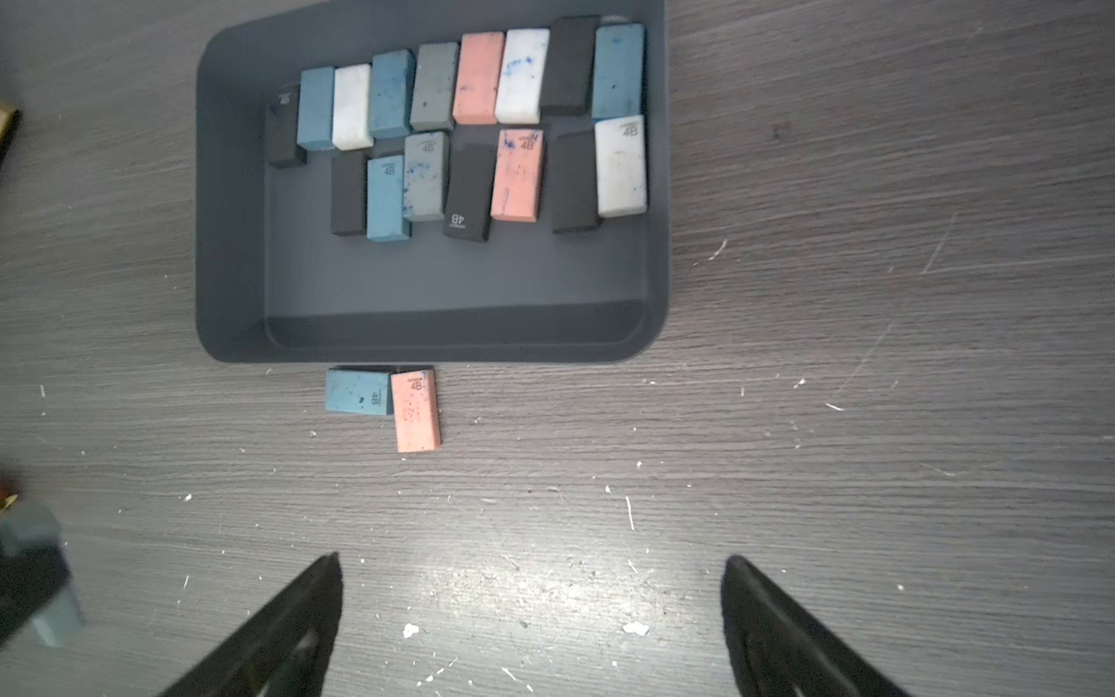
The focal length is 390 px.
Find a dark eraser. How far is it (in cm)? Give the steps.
Location: (474, 161)
Opposite edges: (464, 238), (475, 144)
Size in the image = sqrt((475 - 464)^2 + (238 - 144)^2) = 95 px
True size ≈ 5.1 cm
Distance = focal length * true size / size in the image = 390 * 5.1 / 95 = 20.9 cm
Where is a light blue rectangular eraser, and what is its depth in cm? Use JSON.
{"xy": [315, 95], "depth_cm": 24.8}
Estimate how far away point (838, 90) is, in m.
0.19
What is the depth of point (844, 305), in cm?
18.8
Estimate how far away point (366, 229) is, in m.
0.24
